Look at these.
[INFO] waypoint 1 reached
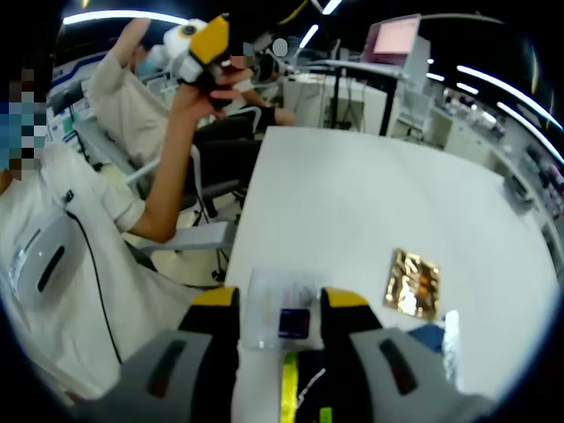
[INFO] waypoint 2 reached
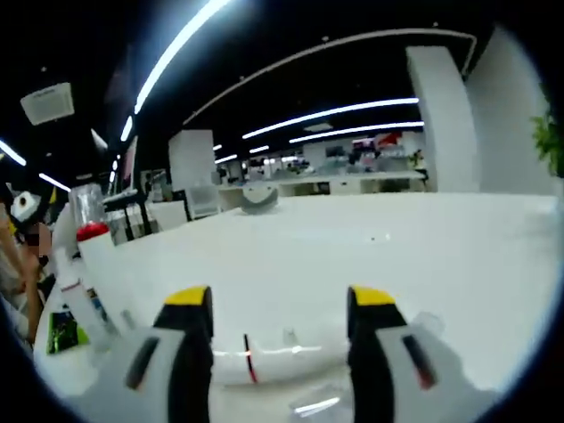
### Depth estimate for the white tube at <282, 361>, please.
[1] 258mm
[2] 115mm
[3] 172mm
[2]

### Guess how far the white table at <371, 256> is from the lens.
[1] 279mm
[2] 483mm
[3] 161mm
[1]

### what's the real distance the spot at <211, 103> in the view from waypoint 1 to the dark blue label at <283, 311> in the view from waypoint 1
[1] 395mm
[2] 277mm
[2]

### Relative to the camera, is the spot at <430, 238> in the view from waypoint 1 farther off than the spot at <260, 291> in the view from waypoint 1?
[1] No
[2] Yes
[2]

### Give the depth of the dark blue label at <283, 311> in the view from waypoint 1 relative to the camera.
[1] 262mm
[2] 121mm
[2]

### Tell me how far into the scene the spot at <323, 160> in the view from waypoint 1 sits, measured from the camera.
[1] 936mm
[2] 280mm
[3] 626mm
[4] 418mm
[2]

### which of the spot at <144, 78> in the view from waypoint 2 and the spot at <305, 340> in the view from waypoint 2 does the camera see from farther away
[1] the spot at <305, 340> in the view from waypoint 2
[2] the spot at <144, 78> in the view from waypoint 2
[2]

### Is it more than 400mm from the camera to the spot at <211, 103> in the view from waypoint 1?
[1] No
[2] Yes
[1]

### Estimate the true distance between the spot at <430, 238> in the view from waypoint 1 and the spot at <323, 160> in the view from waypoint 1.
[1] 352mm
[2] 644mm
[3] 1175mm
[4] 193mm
[4]

